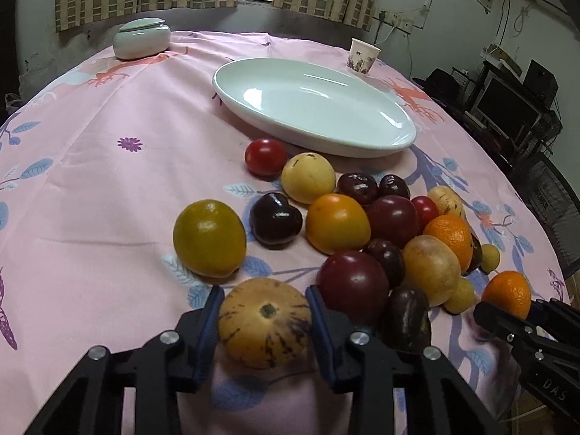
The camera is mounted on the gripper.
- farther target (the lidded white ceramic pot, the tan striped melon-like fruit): the lidded white ceramic pot
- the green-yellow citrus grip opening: 3.8 cm
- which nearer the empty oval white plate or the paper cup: the empty oval white plate
